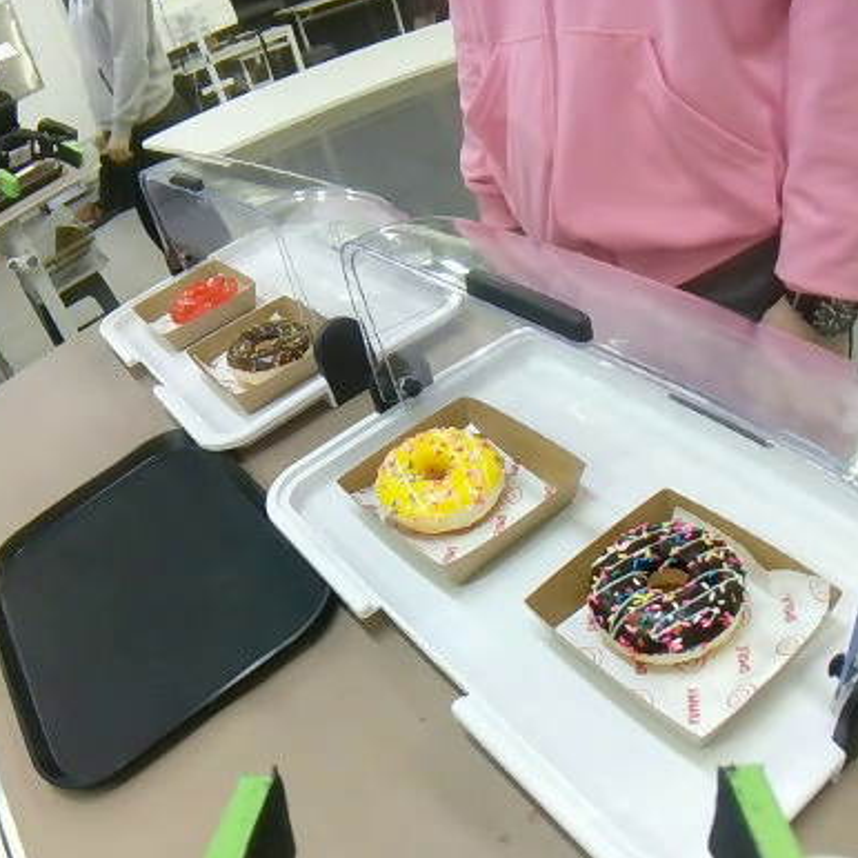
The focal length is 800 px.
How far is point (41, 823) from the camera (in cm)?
47.0
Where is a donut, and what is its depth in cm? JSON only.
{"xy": [670, 583], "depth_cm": 44.5}
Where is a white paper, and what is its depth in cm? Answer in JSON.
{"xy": [703, 690], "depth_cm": 43.2}
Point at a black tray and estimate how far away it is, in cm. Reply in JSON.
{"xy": [154, 587], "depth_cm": 61.1}
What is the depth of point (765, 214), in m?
0.581
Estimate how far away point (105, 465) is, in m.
0.757
